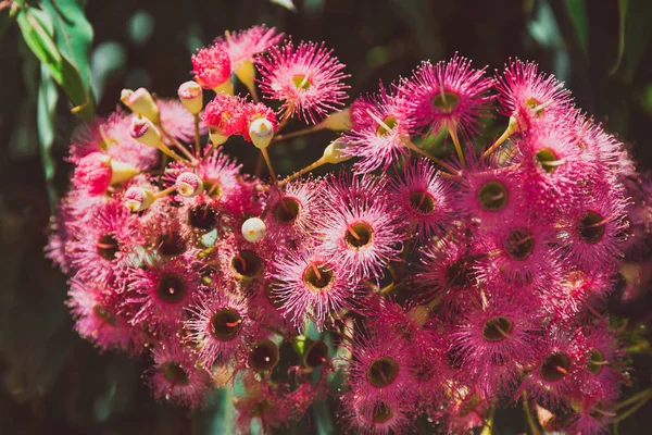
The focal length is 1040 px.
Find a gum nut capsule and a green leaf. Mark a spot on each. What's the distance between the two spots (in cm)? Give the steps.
Gum nut capsule: pixel (140, 103), depth ≈ 39.7 cm
Green leaf: pixel (47, 129), depth ≈ 43.4 cm
Offset across the image ≈ 4.6 cm
Depth offset = 43.4 - 39.7 = 3.7 cm
Distance = √(offset across the image² + depth offset²) = √(4.6² + 3.7²) = 5.9 cm
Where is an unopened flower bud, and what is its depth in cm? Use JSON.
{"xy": [101, 173], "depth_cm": 38.8}
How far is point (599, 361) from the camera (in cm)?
38.9
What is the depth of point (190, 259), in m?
0.380
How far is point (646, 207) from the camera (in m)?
0.418
